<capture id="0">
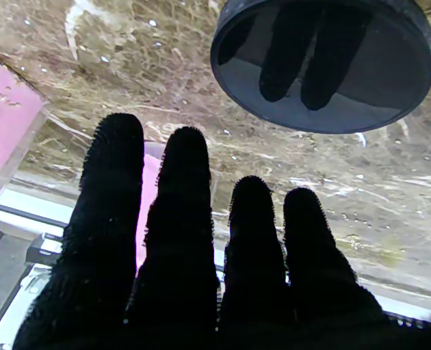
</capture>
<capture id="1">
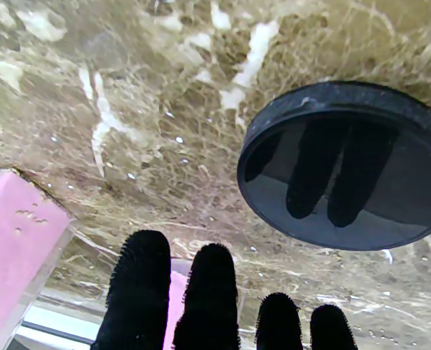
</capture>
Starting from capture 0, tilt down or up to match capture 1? Up
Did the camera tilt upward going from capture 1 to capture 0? No
